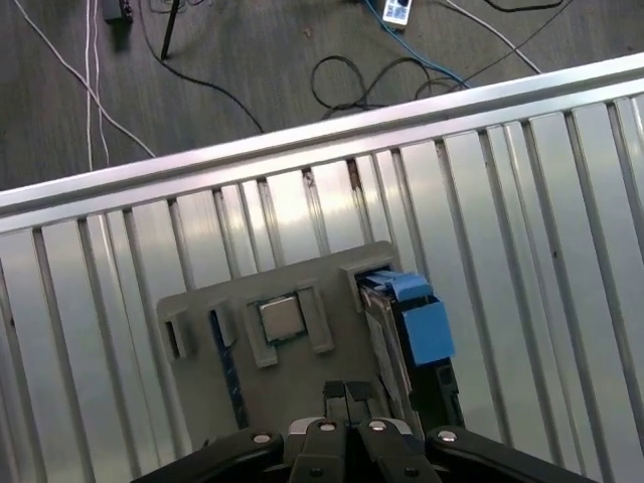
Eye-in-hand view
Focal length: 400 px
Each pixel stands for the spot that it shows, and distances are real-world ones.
Input: Straight-line distance, point (445, 267) to point (471, 440)? Round it.
Output: Somewhere around 0.25m.
Input: Say the depth of point (602, 55). Round it.
Output: Maybe 1.23m.
Input: Depth reading at point (342, 139)? Round it.
Output: The camera is 0.36m from point (342, 139).
Input: Give me the depth of point (21, 293). Round it.
Output: Roughly 0.34m.
Input: Is the camera closer to point (445, 267) than to point (458, 454)?
Output: no
Input: Is point (210, 183) farther from the camera than point (471, 440), or is it the other way around?
Output: It would be point (210, 183).
Input: How far is it from point (458, 454) over to point (602, 55)? Round it.
Output: Around 1.55m, point to point.
